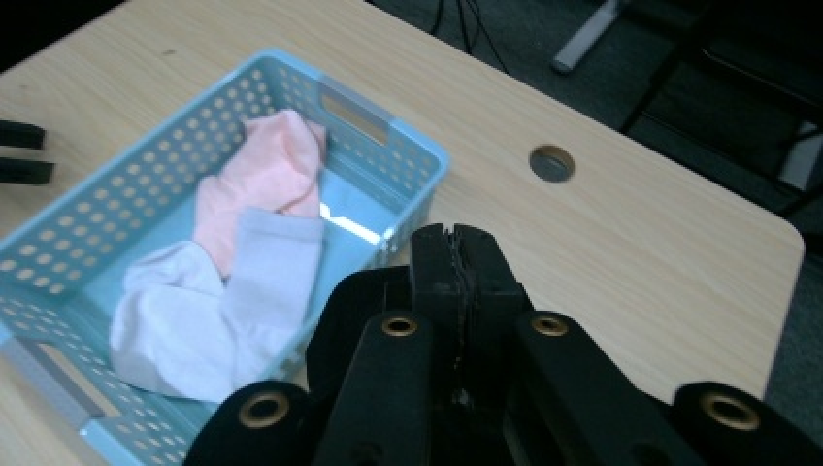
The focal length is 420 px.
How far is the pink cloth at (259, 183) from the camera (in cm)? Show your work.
Physical span ≈ 14.2 cm
Edge pixels: (195, 227), (324, 141)
Span in pixels = √((324 − 195)² + (227 − 141)²) = 155 px
Depth = focal length × physical span / span in pixels = 420 × 14.2 / 155 = 38.5 cm
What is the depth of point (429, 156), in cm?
34.1
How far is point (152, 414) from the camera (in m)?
0.30
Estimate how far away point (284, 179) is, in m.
0.41
